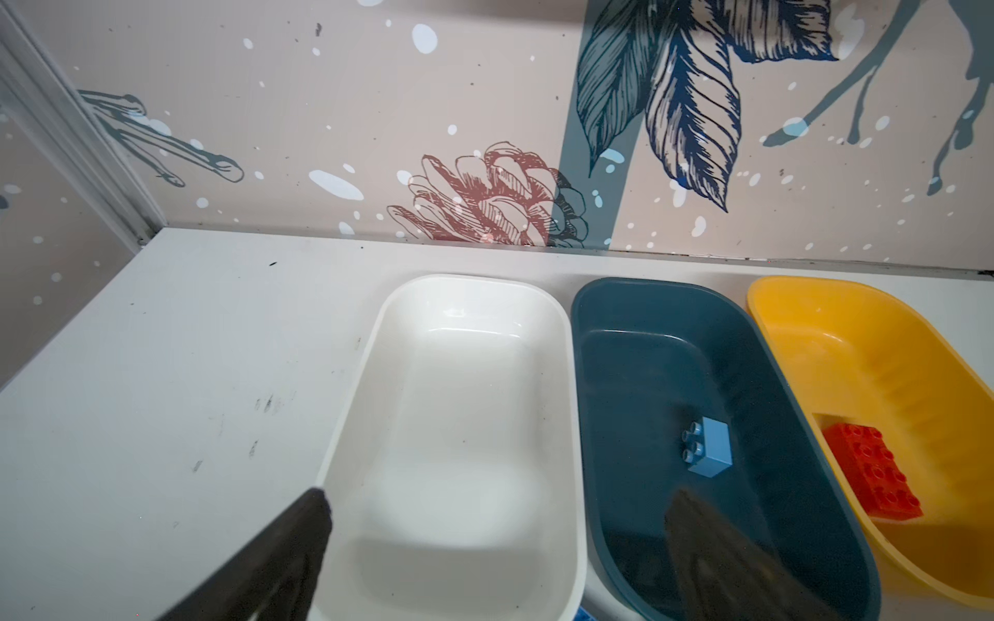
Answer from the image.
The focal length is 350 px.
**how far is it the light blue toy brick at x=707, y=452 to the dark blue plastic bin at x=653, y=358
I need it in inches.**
4.0 in.

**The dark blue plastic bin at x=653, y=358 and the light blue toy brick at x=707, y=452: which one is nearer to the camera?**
The light blue toy brick.

